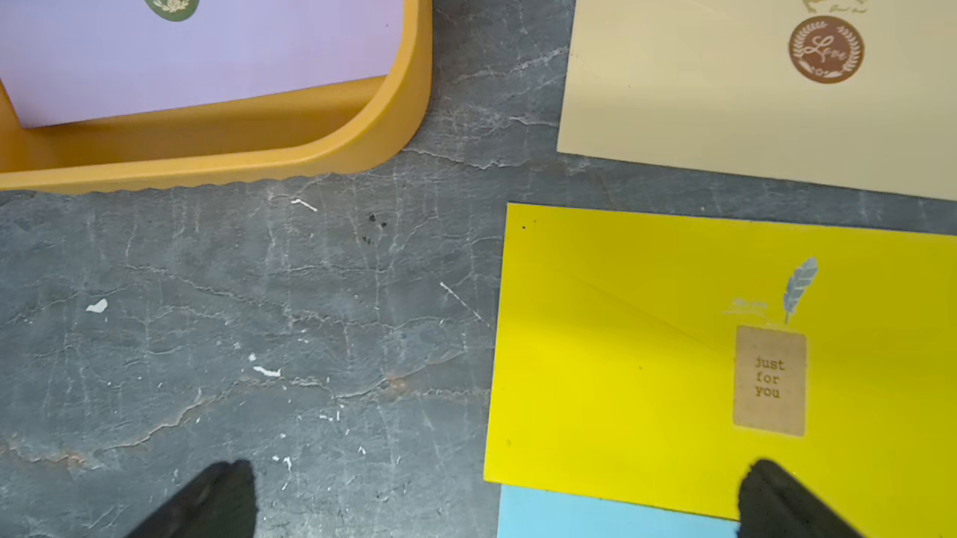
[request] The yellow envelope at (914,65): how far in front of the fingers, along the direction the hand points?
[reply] 15.7 cm
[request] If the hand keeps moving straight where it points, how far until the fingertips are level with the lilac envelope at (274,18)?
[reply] 18.5 cm
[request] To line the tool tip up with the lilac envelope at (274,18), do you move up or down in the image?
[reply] up
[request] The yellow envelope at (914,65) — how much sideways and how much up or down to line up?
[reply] 17.8 cm right; 3.8 cm up
